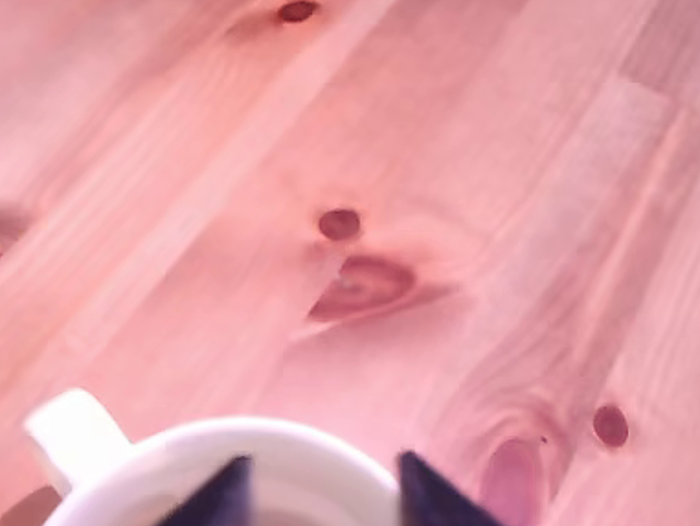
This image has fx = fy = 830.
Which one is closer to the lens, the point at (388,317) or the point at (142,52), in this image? The point at (388,317)
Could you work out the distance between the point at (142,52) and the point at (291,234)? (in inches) About 3.9 inches
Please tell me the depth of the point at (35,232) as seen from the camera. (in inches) About 10.5 inches
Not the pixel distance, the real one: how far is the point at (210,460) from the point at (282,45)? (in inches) About 8.2 inches
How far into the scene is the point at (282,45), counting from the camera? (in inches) About 13.0 inches
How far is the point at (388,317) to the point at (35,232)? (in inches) About 4.7 inches
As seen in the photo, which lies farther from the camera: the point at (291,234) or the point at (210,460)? The point at (291,234)
